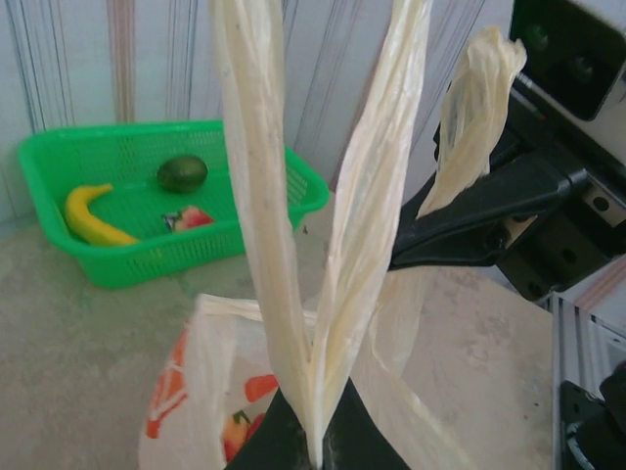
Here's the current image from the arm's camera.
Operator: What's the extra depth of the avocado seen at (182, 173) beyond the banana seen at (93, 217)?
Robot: About 10.4 centimetres.
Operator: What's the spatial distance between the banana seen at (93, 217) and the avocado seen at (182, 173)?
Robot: About 15.2 centimetres.
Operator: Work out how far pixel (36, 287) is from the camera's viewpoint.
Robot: About 43.8 centimetres.
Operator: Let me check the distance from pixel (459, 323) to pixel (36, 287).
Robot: About 57.1 centimetres.
